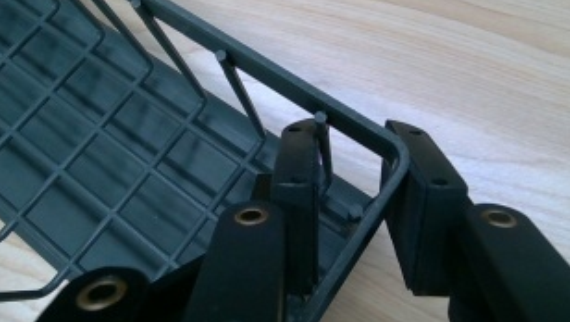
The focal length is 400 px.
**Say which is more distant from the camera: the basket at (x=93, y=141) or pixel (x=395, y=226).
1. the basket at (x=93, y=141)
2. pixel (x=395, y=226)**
1

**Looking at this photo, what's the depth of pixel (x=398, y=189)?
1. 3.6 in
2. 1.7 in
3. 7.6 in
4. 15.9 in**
1

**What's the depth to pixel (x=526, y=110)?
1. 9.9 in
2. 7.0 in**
2

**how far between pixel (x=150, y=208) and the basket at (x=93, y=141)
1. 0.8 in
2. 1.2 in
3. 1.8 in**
3

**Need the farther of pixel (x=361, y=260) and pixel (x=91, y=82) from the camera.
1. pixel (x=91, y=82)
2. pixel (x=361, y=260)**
1

